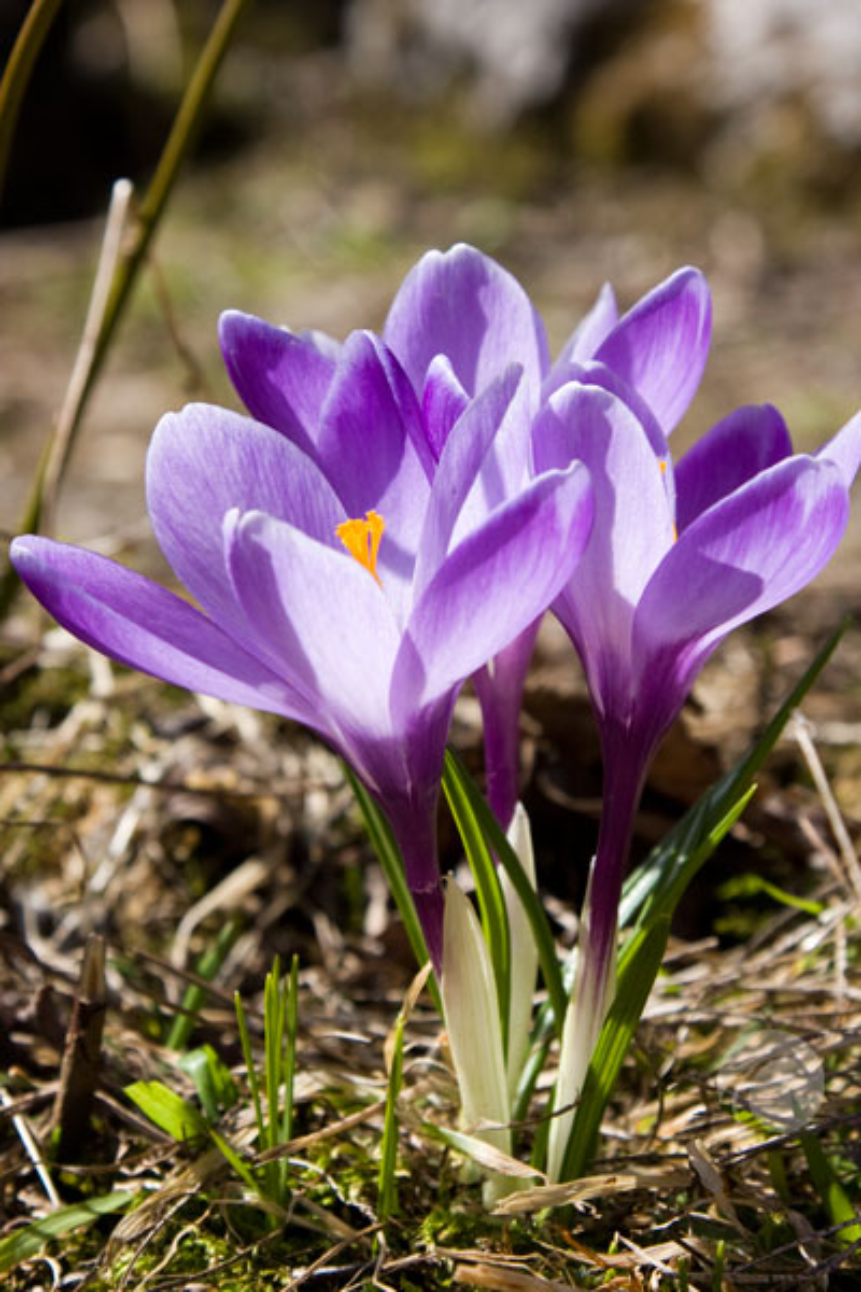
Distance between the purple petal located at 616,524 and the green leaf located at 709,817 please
4.8cm.
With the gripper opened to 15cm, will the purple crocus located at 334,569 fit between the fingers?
Yes.
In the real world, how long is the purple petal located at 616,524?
3.2cm.
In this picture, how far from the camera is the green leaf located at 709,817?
24.4cm.
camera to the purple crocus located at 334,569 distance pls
20.1cm.
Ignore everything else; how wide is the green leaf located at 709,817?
0.5cm.
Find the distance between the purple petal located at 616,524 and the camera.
21.2cm.
